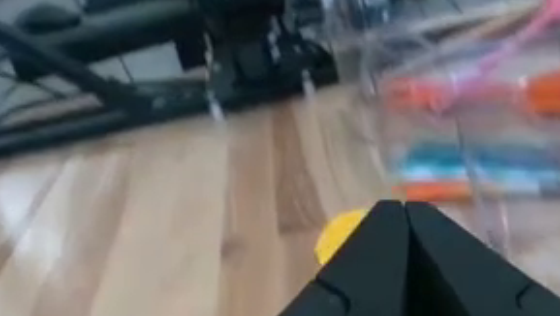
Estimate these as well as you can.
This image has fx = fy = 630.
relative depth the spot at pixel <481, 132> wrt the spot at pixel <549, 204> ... 4 inches
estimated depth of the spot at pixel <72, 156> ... 28 inches
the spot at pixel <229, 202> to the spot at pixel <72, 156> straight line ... 10 inches
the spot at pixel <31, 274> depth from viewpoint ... 20 inches
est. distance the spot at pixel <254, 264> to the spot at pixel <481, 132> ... 9 inches
